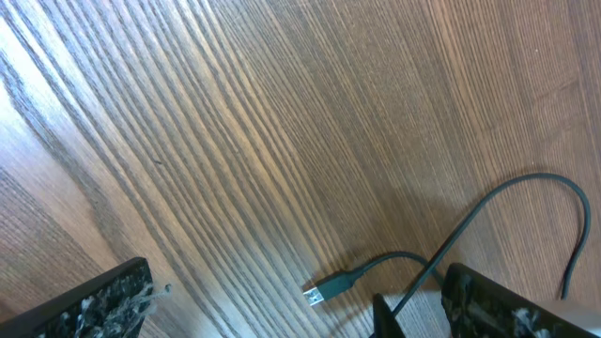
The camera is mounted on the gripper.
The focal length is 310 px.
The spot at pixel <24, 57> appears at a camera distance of 16.1 centimeters.
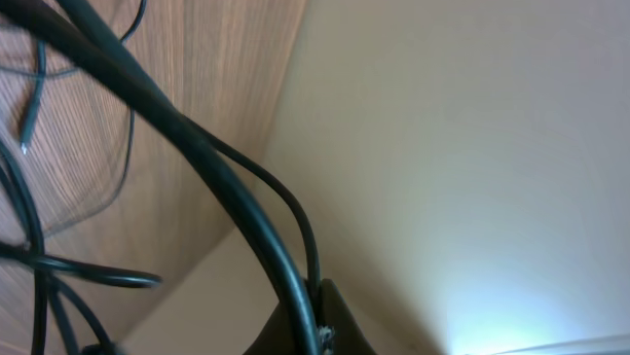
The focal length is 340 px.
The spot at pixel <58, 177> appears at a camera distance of 29.1 centimeters.
